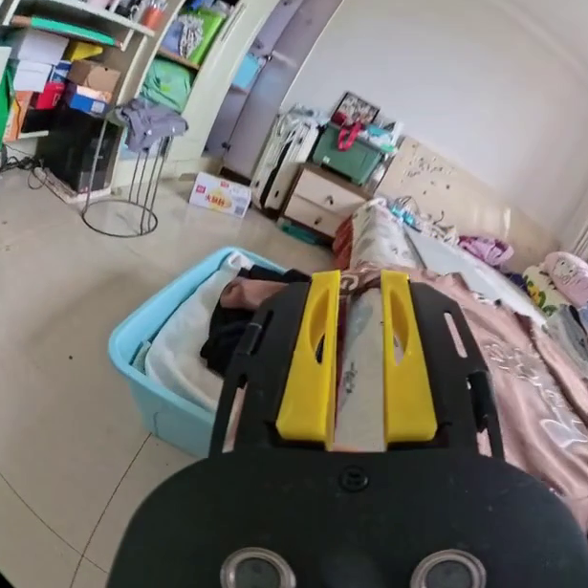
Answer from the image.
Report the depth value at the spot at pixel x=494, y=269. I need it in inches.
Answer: Around 76 inches
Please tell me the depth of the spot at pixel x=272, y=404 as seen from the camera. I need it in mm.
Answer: Around 72 millimetres
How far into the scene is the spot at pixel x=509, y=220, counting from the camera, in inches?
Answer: Around 81 inches
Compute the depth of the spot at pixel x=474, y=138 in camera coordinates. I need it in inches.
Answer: Around 74 inches
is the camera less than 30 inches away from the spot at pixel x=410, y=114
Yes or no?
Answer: No
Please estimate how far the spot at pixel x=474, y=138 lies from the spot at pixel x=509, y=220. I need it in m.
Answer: Around 0.93 metres
